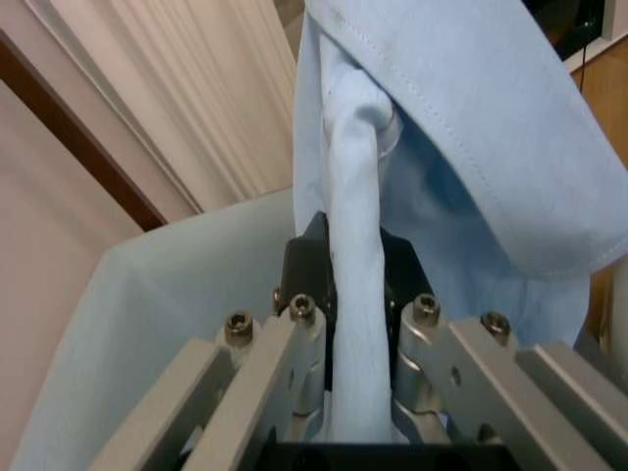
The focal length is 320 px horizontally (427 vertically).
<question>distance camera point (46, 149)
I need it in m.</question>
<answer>0.637 m</answer>
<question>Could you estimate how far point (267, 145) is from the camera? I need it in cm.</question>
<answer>107.7 cm</answer>
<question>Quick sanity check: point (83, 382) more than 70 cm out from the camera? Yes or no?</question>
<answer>No</answer>
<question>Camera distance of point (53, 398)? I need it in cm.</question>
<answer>43.1 cm</answer>
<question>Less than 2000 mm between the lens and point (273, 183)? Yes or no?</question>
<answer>Yes</answer>
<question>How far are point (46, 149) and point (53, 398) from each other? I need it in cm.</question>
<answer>40.7 cm</answer>
